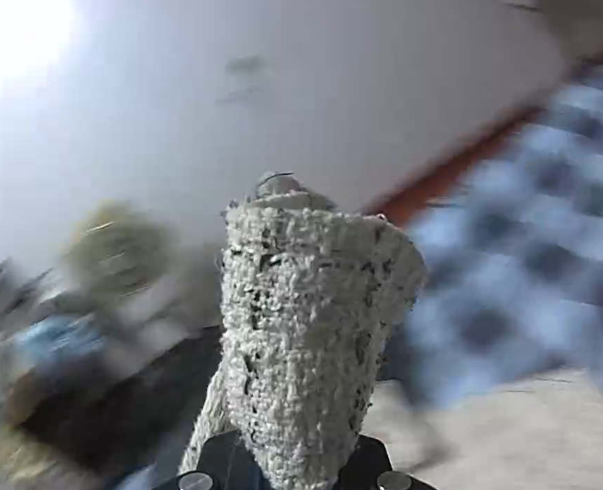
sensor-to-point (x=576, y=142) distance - 63 centimeters
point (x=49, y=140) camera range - 161 centimeters
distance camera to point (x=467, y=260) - 62 centimeters
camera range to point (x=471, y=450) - 38 centimeters
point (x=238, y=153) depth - 176 centimeters
